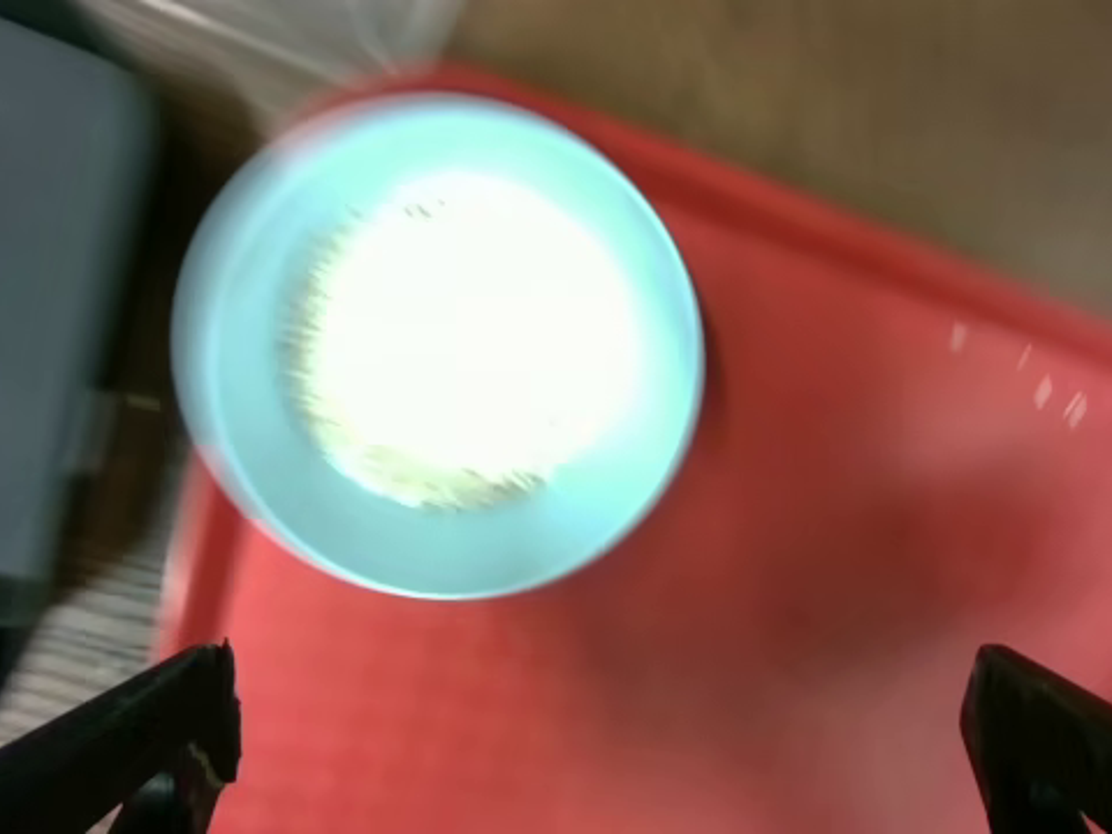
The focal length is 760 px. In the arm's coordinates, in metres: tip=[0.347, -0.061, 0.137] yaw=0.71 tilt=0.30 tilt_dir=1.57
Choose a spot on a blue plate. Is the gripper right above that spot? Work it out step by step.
Blue plate: at (489, 552)
Going straight down, the gripper lands at: (514, 427)
Error right in the picture ≈ -0.009 m
Error up in the picture ≈ -0.033 m
Picture right, in the arm's axes = (cos(yaw), sin(yaw)) = (cos(0.71), sin(0.71)) = (0.758, 0.652)
Picture up, in the arm's axes = (-sin(yaw), cos(yaw)) = (-0.652, 0.758)
Move = error right × picture right + error up × picture up = -0.009 × (0.758, 0.652) + (-0.033) × (-0.652, 0.758) = (0.015, -0.031) m
New position = tip + move = (0.347, -0.061) + (0.015, -0.031) = (0.362, -0.092) m
Distance to move = √(0.015² + (-0.031)²) = 0.034 m
Lined up (within 0.02 m)? 0.034 ≥ 0.02, so no
